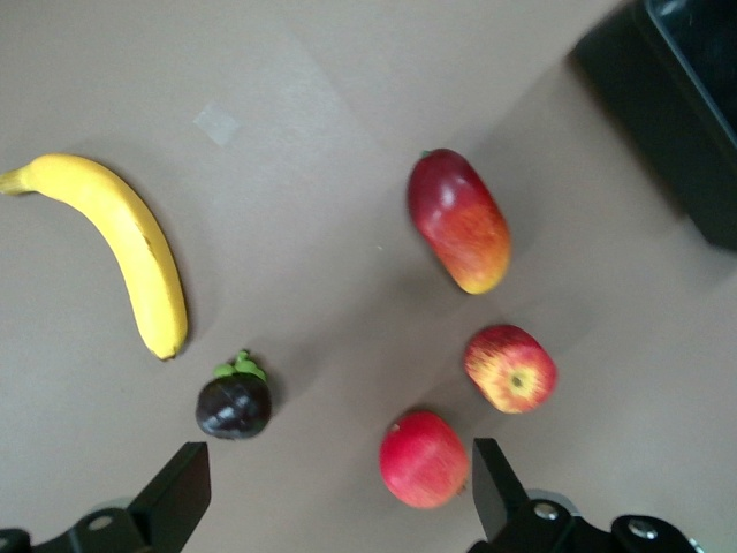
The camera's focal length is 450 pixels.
1. A person faces the camera. To push the apple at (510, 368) toward the banana, which way should they slide it, their right or left?
right
2. Which vertical edge of the picture, right or left, is nearest to the banana?
left
3. If I flick the apple sideways toward whichever left-or-right border of the image is farthest, does it go right or left?
left
